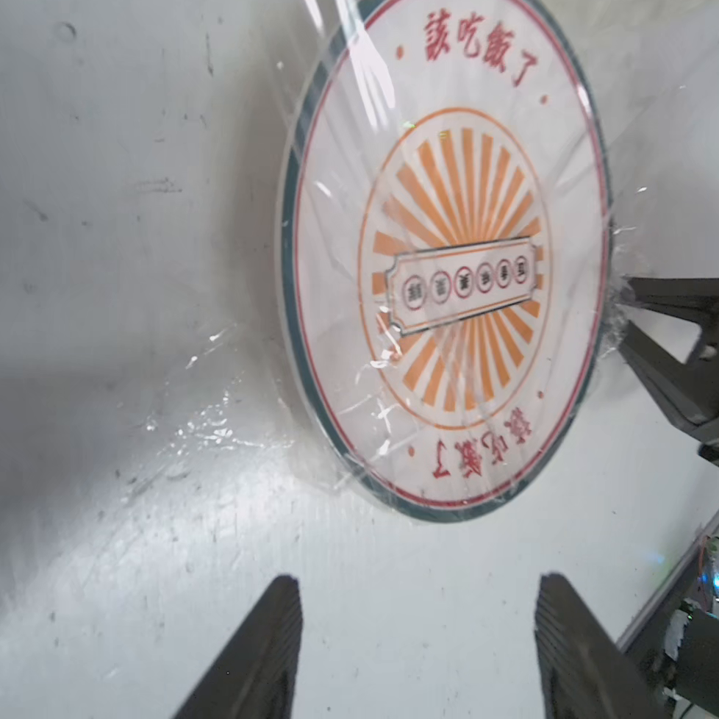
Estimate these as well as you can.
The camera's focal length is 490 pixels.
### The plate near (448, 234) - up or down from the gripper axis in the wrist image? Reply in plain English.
Seen from the hand camera, aiming at the plate near (448, 234) calls for a shift up.

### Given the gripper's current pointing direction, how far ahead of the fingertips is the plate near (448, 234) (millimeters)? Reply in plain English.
Moving straight along its axis, the tool tip reaches the level of the plate near (448, 234) after 115 mm.

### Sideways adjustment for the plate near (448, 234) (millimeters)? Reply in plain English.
Centering the tool tip on the plate near (448, 234) calls for a sideways translation of 31 mm to the right.

